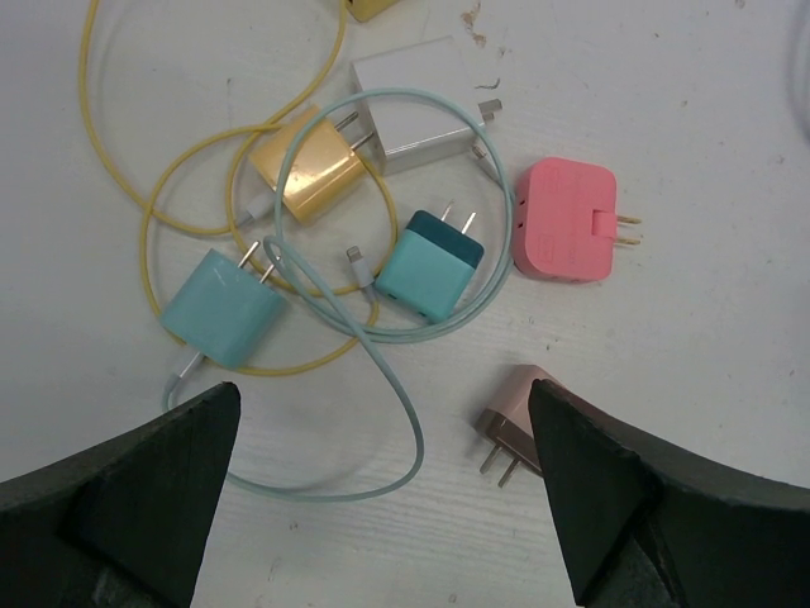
On the horizontal interval spanning the centers of the yellow charger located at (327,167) and the brown adapter located at (504,423), which end, left or right, is the brown adapter located at (504,423) at?
Answer:
right
Numbering the items starting from the image's left edge, which gets number 1, the yellow charger or the brown adapter located at (504,423)?
Answer:
the yellow charger
After applying np.flipud to the image, which would appear lower, the brown adapter located at (504,423) or the pink adapter located at (566,221)?
Answer:
the pink adapter
If y grows downward from the top of the photo, does the brown adapter located at (504,423) have a smaller y than the yellow charger?
Answer:
no
